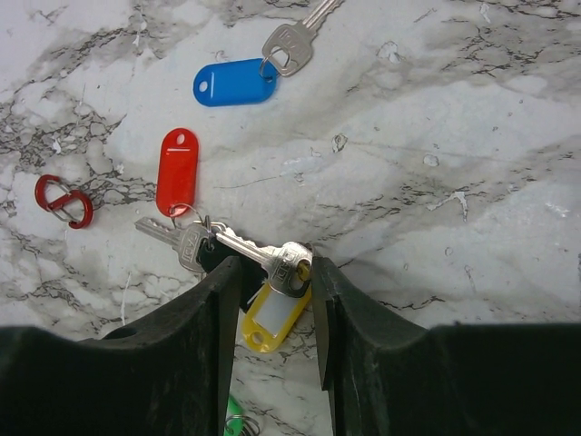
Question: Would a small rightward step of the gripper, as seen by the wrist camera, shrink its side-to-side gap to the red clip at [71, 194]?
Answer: no

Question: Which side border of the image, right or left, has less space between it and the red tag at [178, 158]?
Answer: left

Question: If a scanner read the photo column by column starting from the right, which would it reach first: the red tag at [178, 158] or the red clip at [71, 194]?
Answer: the red tag

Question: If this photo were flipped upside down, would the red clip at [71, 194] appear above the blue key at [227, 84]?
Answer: yes

